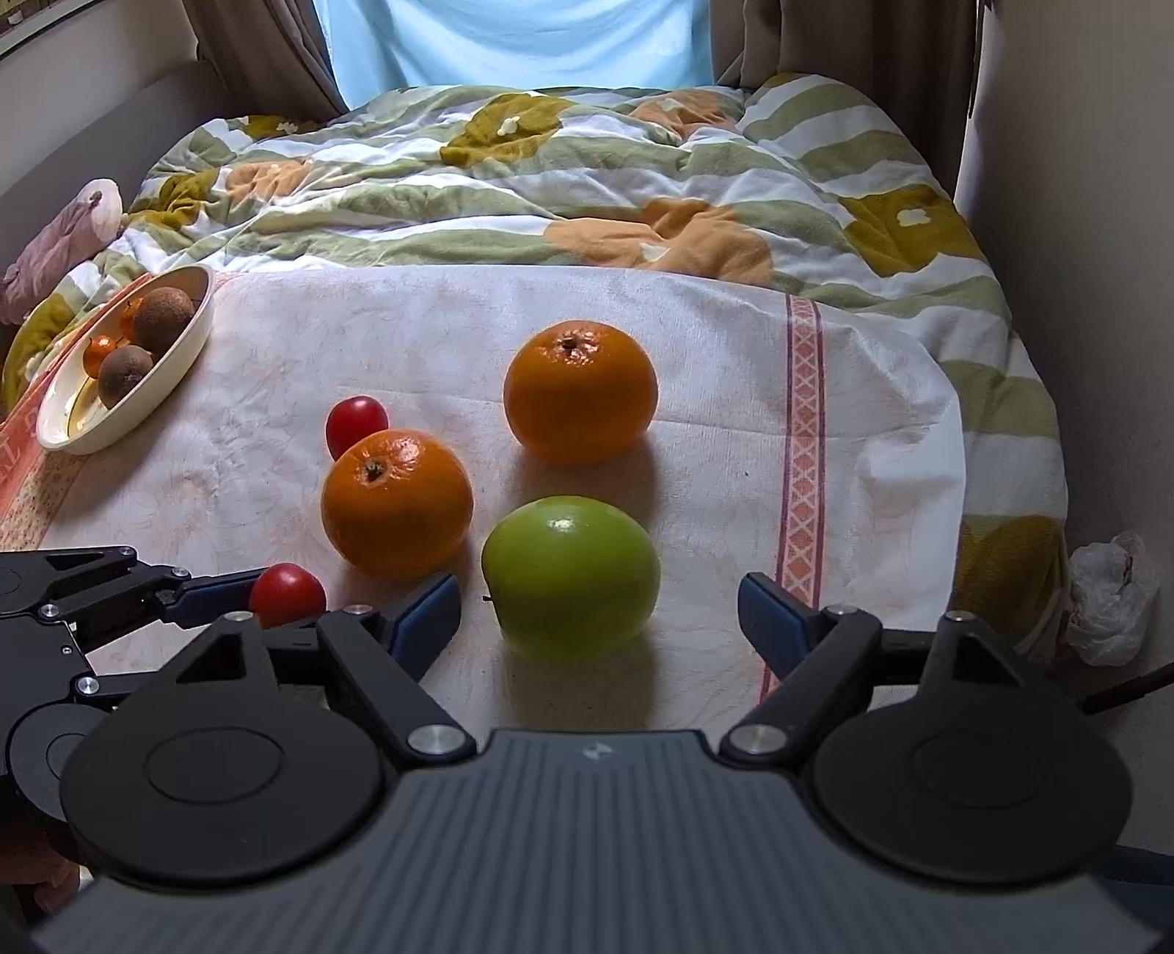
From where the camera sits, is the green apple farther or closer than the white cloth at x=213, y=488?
closer

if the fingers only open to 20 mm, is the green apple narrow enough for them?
no

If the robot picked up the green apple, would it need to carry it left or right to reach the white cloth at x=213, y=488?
left

